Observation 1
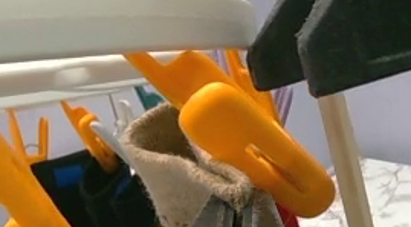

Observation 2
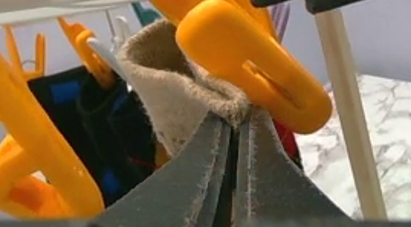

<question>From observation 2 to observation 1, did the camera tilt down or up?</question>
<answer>up</answer>
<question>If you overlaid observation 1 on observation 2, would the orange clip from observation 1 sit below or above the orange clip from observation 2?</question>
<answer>below</answer>
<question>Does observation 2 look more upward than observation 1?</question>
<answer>no</answer>
